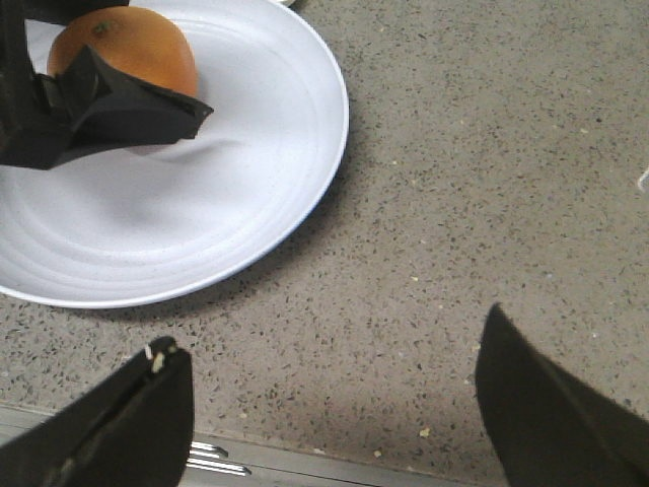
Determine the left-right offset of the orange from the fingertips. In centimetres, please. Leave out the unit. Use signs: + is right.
-9.4
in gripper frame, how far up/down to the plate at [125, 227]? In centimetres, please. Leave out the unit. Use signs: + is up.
-2.0
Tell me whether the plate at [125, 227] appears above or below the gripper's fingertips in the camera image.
above
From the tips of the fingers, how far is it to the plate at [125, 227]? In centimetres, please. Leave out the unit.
18.5
